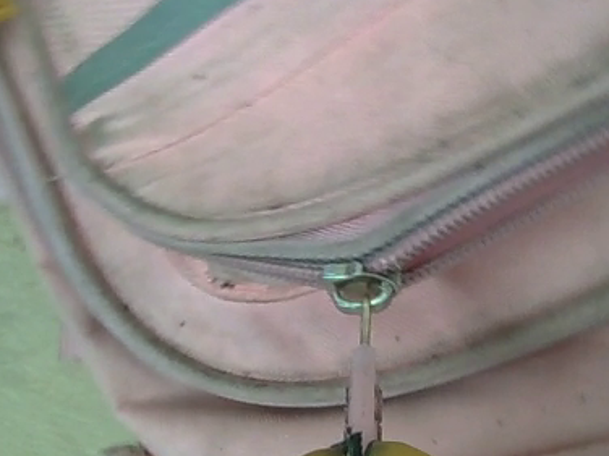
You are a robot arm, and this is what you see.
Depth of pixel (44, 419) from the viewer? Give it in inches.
10 in.
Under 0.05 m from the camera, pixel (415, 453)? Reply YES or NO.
NO.
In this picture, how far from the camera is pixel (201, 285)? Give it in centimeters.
16 cm.
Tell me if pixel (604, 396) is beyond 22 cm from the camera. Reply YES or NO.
NO.
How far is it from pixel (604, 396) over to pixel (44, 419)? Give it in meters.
0.21 m.
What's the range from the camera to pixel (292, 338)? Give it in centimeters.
15 cm.
